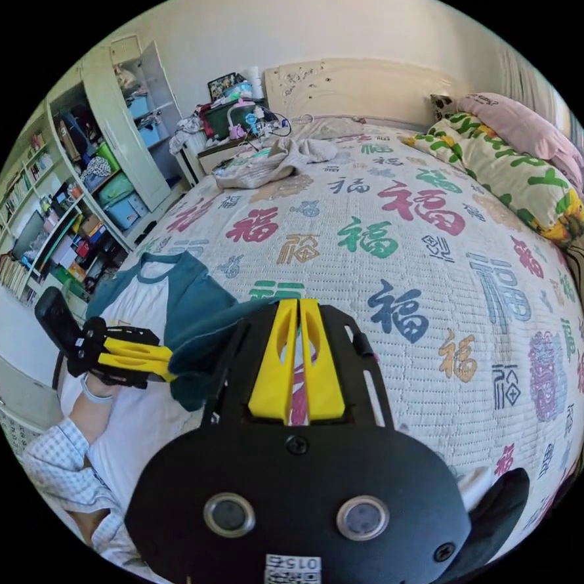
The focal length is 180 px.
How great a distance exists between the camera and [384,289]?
0.265 m

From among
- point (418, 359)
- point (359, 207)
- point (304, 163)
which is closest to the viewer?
point (418, 359)

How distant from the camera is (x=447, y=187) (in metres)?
0.425

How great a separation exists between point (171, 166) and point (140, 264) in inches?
107.59

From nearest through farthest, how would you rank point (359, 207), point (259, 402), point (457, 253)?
point (259, 402) < point (457, 253) < point (359, 207)

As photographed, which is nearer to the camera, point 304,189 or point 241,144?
point 304,189

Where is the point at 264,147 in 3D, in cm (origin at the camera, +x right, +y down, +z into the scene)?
(-19.4, -95.5, 101.1)

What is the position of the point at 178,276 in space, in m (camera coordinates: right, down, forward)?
(-0.275, -0.040, 0.401)

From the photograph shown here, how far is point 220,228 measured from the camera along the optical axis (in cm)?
48.6

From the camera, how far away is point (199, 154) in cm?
142.9

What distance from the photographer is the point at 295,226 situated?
405mm

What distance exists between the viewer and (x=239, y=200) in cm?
56.6

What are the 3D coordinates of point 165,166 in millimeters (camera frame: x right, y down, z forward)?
(-1872, -1845, 1983)

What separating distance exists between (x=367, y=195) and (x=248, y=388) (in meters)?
0.517

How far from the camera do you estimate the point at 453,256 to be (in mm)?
275

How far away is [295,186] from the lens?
0.538 m

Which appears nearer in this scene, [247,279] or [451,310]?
[451,310]

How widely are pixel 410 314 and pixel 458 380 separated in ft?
0.407

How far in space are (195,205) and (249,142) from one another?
3.107 ft

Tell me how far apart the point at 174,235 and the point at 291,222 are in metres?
0.411

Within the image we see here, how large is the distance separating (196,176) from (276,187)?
1.801m

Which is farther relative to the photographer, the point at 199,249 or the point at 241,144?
the point at 241,144

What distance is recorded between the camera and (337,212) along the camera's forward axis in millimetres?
405
